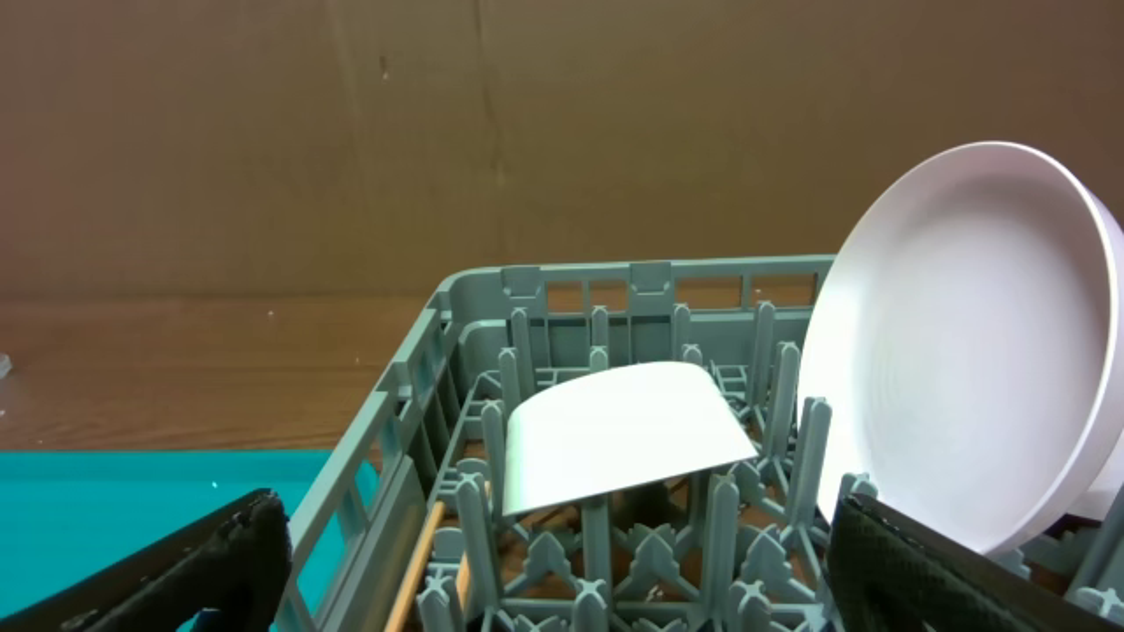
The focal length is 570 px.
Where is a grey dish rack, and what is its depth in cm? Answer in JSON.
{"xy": [424, 429], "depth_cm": 33.5}
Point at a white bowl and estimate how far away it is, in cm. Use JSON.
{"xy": [961, 367], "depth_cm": 25.4}
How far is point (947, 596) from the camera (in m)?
0.07
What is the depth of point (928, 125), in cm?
53.5
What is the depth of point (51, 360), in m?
0.58
